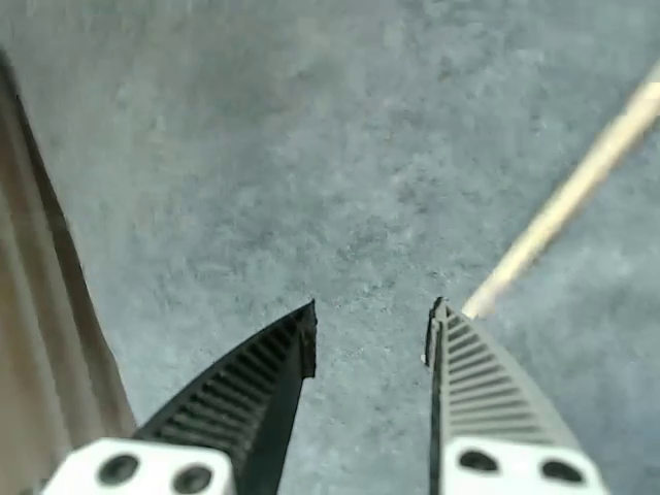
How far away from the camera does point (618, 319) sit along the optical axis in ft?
0.46

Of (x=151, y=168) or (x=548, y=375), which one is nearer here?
(x=548, y=375)

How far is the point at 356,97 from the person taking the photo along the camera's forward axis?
0.557 ft

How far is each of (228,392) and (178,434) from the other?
14mm

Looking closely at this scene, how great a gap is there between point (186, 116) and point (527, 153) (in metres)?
0.15

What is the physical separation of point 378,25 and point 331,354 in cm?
12.9

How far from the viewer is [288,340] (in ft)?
0.38

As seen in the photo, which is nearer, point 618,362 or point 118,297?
point 618,362

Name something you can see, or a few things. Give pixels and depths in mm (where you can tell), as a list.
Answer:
- loose chopstick (561, 202): 141 mm
- brown strip (40, 341)

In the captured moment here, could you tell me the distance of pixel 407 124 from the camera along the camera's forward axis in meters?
0.16

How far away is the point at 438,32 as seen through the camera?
0.15 meters

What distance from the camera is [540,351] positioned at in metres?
0.15

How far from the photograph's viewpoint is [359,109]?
170mm

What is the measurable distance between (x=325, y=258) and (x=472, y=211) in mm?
64

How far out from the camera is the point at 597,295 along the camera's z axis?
142mm

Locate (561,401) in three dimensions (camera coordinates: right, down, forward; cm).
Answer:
(7.6, 5.0, 15.3)

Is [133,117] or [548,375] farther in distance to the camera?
[133,117]

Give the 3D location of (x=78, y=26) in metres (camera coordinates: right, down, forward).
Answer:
(-0.132, -0.116, 0.245)
